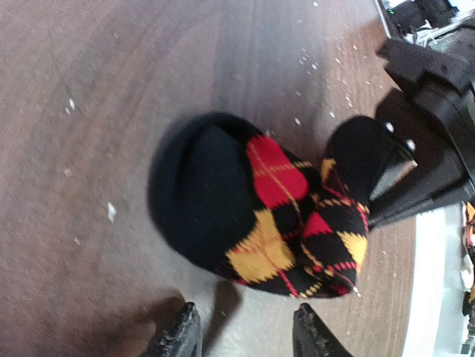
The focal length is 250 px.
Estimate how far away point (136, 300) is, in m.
0.086
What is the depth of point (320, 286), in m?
0.118
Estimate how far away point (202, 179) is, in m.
0.106
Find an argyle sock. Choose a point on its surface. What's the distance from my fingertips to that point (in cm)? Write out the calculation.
Where the fingertips would meet: pixel (246, 315), depth ≈ 9.3 cm
Argyle sock: pixel (272, 223), depth ≈ 11.7 cm
Ahead = object depth - fingertip depth = 11.7 - 9.3 = 2.4 cm
Right of the fingertips ≈ 1.2 cm
Down from the fingertips ≈ -3.5 cm
Total distance = sqrt(ahead^2 + right^2 + down^2) = sqrt(2.4^2 + 1.2^2 + (-3.5)^2) = 4.4 cm
